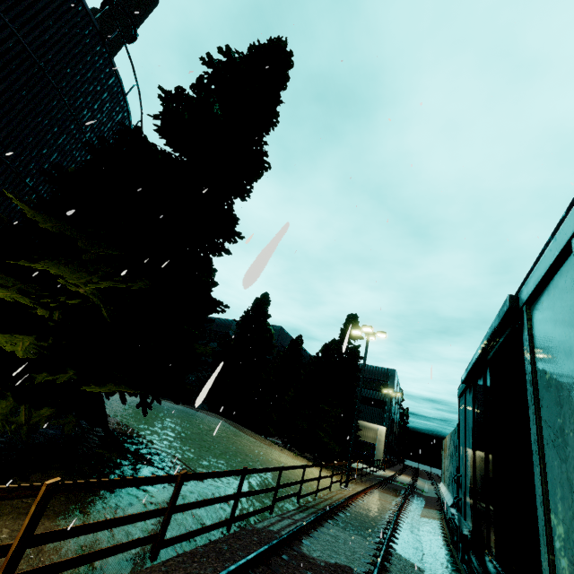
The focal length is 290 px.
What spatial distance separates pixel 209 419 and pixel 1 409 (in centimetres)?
1725

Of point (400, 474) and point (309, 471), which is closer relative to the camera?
point (309, 471)

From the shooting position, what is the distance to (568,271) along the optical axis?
2508mm

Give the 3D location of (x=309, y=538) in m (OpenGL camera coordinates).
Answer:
(0.62, -6.87, -7.84)

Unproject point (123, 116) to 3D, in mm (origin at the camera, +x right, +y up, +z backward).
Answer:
(-7530, 7860, -13203)

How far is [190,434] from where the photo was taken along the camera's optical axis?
13.8 metres

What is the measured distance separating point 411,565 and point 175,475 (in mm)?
7548

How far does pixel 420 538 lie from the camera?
1127 centimetres

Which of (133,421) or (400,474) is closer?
(133,421)

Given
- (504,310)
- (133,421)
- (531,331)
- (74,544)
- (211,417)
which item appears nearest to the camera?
(531,331)

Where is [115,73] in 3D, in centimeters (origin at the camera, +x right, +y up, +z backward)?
(-708, 878, -1183)

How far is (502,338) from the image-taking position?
4328 mm

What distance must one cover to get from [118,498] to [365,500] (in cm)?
1367

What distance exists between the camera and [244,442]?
17.7 meters

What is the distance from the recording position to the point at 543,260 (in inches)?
113

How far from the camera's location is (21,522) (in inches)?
171

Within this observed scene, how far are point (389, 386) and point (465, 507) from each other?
1846 inches

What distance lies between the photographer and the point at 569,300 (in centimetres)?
244

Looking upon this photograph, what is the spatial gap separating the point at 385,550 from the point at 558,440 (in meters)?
8.61

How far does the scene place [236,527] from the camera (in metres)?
7.52

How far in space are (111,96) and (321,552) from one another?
57.2ft

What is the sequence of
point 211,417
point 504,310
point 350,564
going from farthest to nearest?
point 211,417 > point 350,564 > point 504,310

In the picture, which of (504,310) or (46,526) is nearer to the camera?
(504,310)
